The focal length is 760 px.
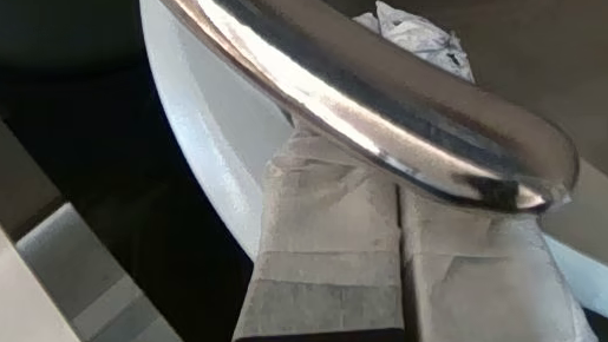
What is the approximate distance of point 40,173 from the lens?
29.7 cm

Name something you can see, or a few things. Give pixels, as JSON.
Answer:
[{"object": "handle", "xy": [272, 25]}]

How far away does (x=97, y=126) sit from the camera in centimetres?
30.5

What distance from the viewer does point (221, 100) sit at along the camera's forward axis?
5.72 inches

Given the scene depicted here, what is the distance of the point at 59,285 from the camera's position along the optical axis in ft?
0.884

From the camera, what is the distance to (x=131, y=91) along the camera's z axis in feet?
1.019

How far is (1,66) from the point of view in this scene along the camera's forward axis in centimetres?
33.5

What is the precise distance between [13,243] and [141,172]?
51 millimetres

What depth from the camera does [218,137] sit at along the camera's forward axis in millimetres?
140

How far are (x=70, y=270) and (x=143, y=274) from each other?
0.028m

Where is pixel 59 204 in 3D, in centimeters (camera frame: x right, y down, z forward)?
(-9.1, 1.2, 28.7)

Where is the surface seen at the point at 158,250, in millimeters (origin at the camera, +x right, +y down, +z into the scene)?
(-50, 26, 268)

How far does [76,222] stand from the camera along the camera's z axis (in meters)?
0.282
